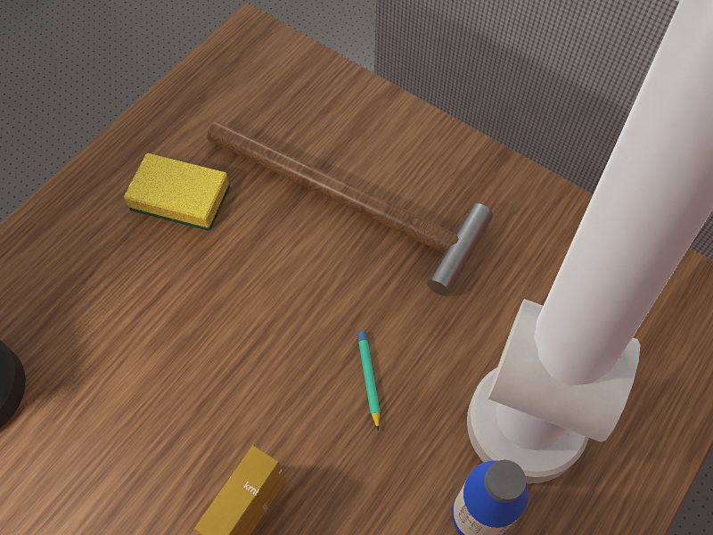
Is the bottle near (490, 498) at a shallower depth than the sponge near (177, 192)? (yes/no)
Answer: Yes.
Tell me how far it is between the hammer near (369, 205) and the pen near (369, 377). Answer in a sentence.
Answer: That's roughly 19.6 centimetres.
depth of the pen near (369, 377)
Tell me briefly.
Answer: 77.2 centimetres, roughly.
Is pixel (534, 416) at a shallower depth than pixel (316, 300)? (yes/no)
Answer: Yes.
